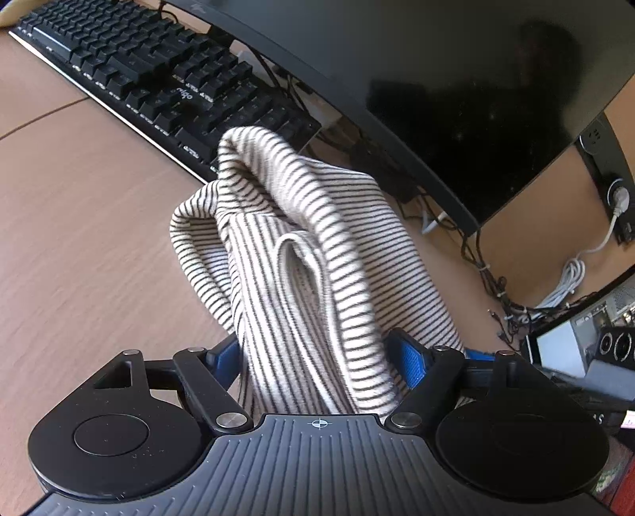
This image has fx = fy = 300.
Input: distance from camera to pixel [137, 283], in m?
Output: Roughly 0.147 m from the viewpoint.
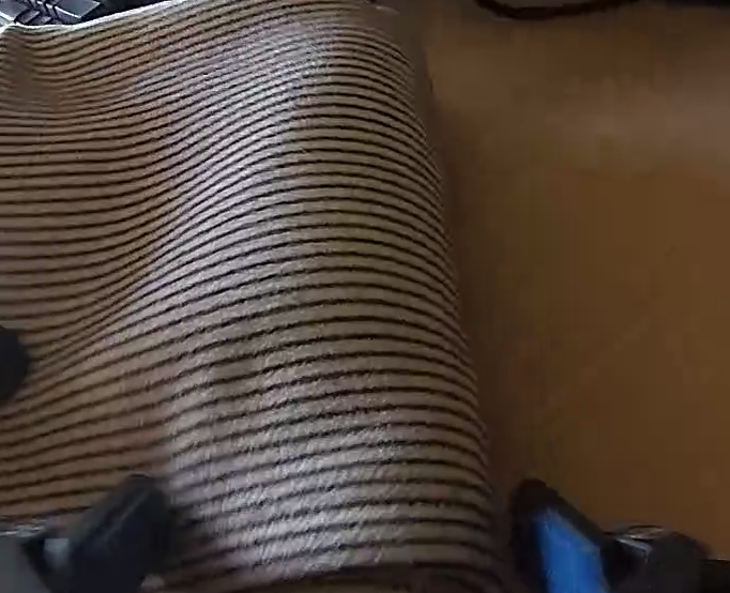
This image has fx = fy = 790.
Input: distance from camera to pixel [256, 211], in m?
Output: Roughly 0.177 m from the viewpoint.
